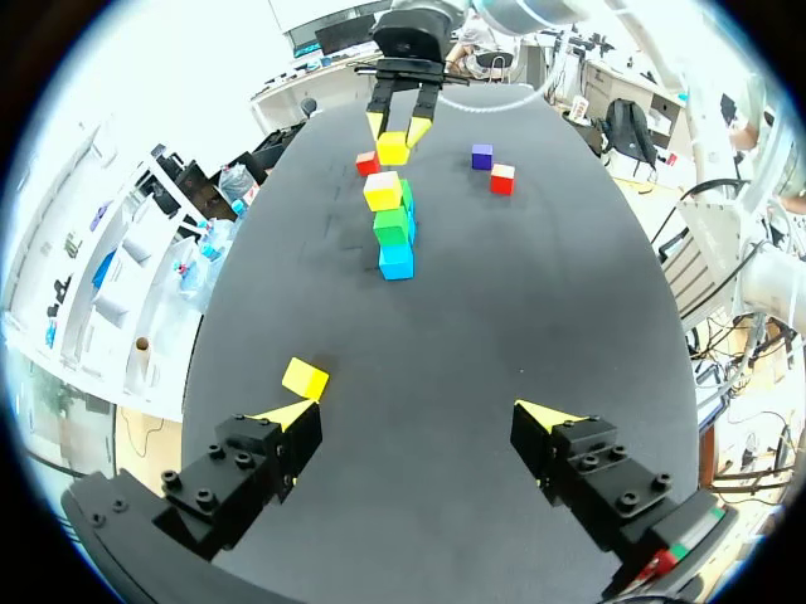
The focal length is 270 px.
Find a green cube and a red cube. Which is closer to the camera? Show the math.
Green cube: at (391, 227), depth ≈ 25.3 cm
Red cube: at (501, 181), depth ≈ 31.1 cm
Compare the depths: 25.3 < 31.1
Closer to the camera: green cube
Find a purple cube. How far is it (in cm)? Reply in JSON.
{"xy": [482, 151], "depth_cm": 33.6}
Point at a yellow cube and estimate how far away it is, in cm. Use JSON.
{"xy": [393, 150], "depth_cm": 25.6}
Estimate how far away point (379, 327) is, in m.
0.272
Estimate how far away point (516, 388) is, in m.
0.222
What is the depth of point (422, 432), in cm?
21.9
